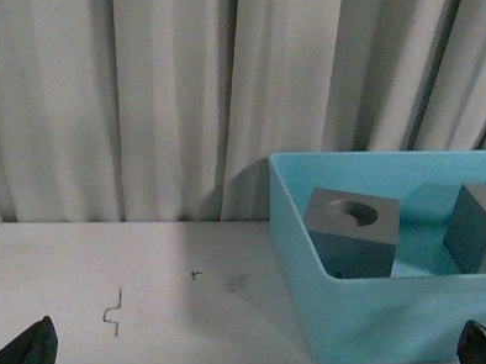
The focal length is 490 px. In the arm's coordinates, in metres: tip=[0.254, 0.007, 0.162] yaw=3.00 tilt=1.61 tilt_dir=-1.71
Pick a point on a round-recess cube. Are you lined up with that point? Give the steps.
Round-recess cube: at (352, 232)
Going straight down, the gripper lands: below the image
Error right in the image: about 0.137 m
Error up in the image: about 0.321 m
Image right, in the arm's axes = (cos(yaw), sin(yaw)) = (cos(3.00), sin(3.00)) = (-0.990, 0.141)
Image up, in the arm's axes = (-sin(yaw), cos(yaw)) = (-0.141, -0.990)
Move = error right * image right + error up * image up = 0.137 * (-0.990, 0.141) + 0.321 * (-0.141, -0.990) = (-0.181, -0.298) m
Target = tip + move = (0.254, 0.007) + (-0.181, -0.298) = (0.073, -0.291) m
Distance to move = sqrt((-0.181)^2 + (-0.298)^2) = 0.349 m
Lined up (within 0.02 m)? 0.349 >= 0.02, so no
